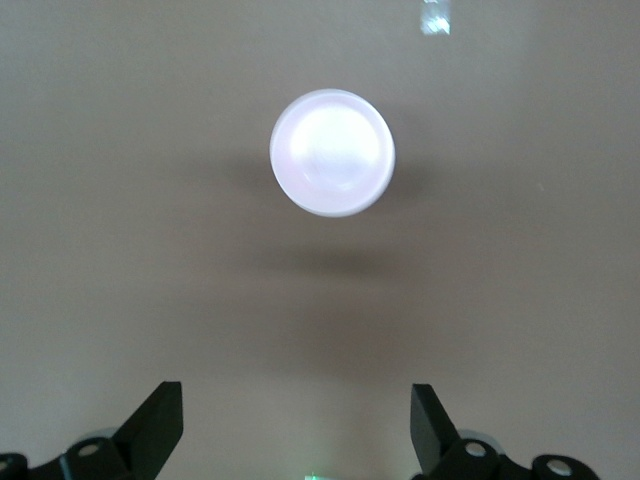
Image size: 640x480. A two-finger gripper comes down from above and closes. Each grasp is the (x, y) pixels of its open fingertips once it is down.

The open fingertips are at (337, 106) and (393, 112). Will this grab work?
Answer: No

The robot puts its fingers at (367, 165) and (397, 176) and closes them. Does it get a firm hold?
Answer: Yes

